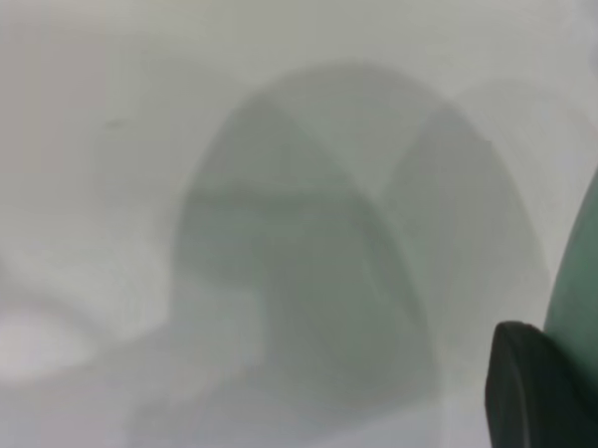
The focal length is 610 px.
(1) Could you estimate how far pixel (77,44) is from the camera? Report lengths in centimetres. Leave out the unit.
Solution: 17.7
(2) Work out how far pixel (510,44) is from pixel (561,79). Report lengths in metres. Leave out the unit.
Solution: 0.045
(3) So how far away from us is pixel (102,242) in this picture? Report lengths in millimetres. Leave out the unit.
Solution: 175
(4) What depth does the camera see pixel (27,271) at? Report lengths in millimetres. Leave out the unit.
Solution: 163
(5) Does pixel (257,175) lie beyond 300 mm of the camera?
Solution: No.
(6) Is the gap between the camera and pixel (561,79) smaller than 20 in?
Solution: Yes.
